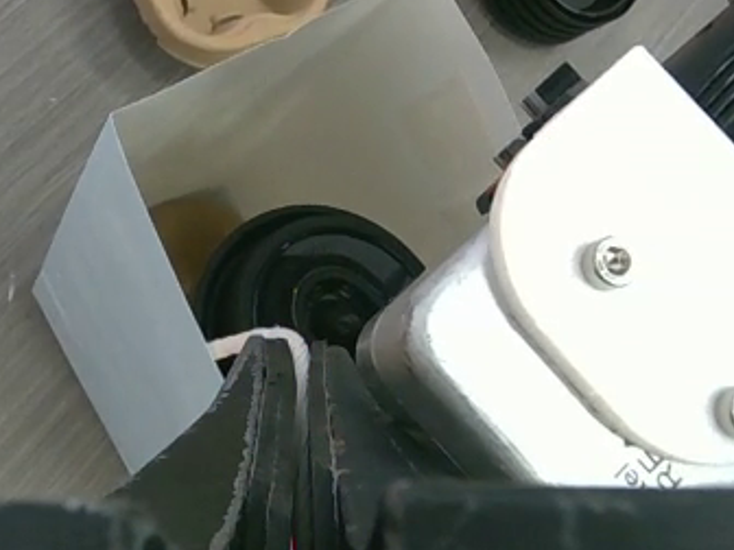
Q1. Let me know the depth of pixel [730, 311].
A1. ~4 inches

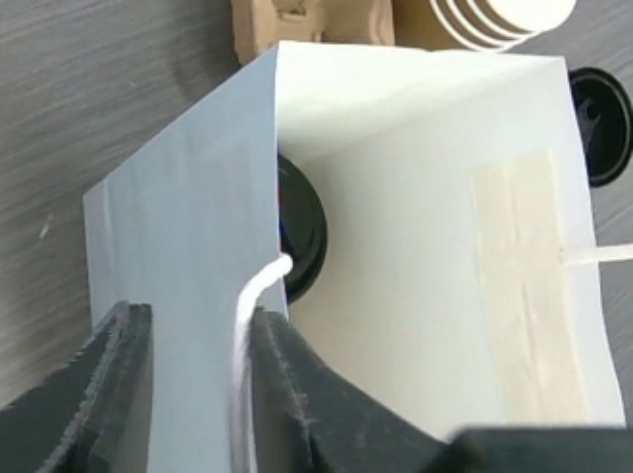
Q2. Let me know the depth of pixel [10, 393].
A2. ~16 inches

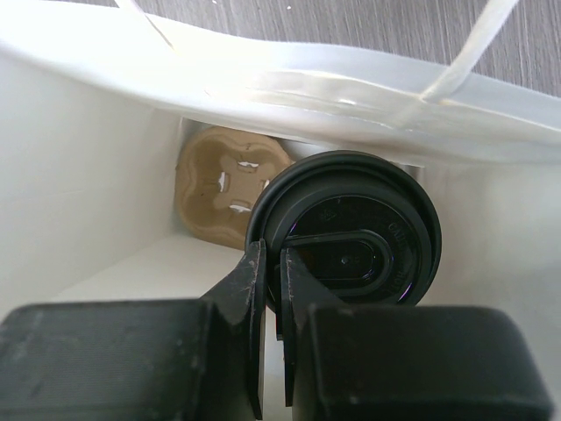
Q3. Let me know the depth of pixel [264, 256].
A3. ~5 inches

